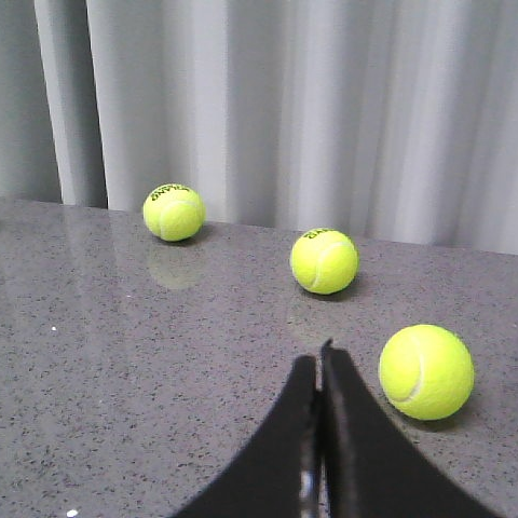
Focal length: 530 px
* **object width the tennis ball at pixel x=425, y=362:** 64 mm.
